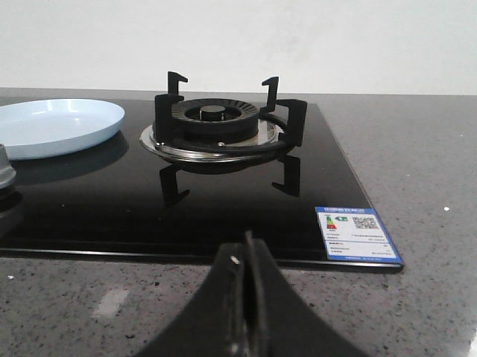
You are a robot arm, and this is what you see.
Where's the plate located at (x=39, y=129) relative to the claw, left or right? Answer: left
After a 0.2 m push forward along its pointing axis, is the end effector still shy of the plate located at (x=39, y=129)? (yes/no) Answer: Yes
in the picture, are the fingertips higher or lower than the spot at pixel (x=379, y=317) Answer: Higher
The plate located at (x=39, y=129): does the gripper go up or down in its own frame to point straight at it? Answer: Down
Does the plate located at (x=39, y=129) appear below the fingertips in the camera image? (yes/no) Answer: No
